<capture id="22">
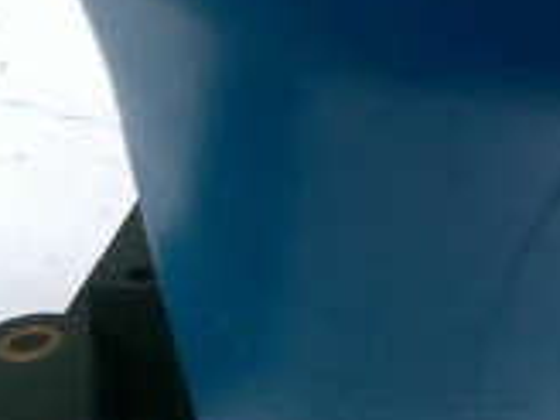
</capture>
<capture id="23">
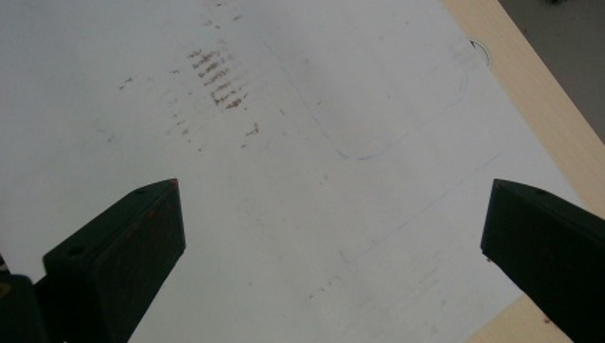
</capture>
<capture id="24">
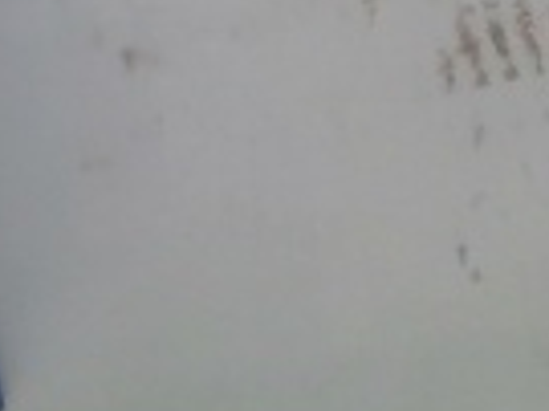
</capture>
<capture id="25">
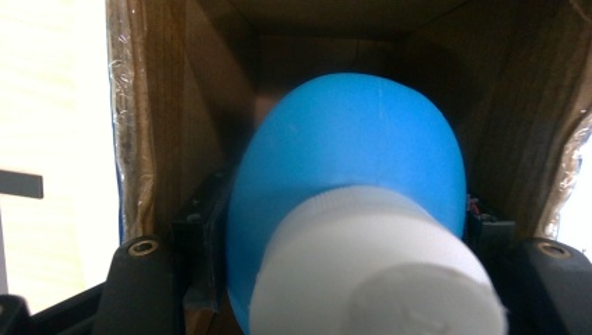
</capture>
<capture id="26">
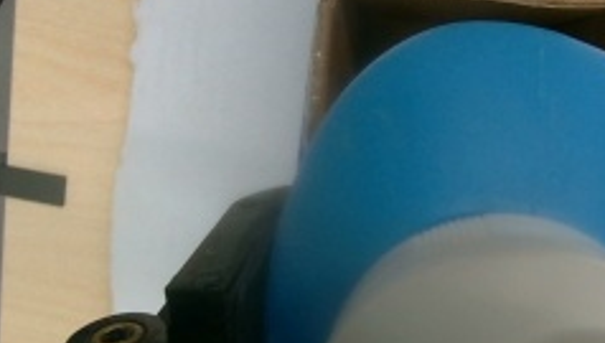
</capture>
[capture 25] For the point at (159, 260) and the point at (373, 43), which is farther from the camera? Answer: The point at (373, 43).
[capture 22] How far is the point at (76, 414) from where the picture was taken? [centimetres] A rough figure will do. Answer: 6 centimetres.
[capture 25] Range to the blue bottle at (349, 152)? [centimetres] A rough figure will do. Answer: 6 centimetres.
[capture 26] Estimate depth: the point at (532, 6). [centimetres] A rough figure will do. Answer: 17 centimetres.
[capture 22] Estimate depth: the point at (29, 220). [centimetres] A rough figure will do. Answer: 20 centimetres.
